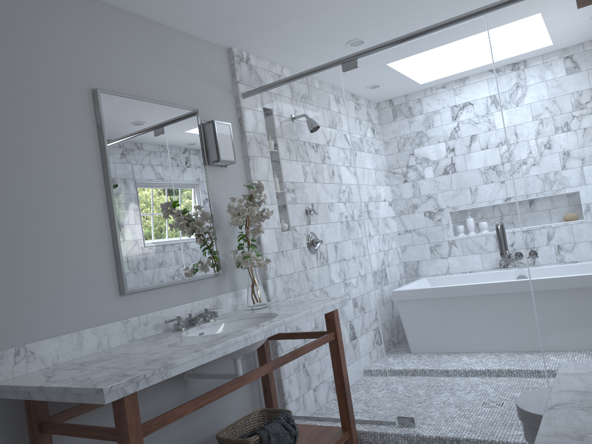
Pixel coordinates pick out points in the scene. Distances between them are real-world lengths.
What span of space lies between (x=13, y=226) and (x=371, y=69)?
6.11 meters

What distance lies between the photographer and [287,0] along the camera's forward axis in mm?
2834

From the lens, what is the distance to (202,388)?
273cm

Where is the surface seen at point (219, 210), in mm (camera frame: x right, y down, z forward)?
(-455, -67, 3070)

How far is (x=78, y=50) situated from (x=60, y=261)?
99 centimetres

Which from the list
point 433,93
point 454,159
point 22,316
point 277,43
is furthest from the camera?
point 433,93

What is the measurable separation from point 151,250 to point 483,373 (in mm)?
3735

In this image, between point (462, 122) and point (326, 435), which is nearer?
point (326, 435)

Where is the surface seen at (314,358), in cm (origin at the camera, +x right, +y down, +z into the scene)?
(21, 152, 571)

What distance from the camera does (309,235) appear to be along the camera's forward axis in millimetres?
6262

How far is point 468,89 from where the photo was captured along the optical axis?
727 centimetres

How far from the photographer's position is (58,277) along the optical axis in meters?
2.14

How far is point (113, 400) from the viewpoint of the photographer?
154 centimetres

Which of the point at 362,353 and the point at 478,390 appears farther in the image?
the point at 362,353

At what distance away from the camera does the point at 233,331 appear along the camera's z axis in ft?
7.30

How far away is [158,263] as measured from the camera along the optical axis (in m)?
2.57

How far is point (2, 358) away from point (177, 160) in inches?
51.5

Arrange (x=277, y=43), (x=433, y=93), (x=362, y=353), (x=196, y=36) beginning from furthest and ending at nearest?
1. (x=433, y=93)
2. (x=362, y=353)
3. (x=277, y=43)
4. (x=196, y=36)

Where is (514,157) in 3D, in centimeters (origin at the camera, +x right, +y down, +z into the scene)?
(280, -83, 657)

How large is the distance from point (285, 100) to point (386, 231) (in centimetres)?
235

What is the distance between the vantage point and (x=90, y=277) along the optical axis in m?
2.26

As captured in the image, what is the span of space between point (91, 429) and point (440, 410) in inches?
141
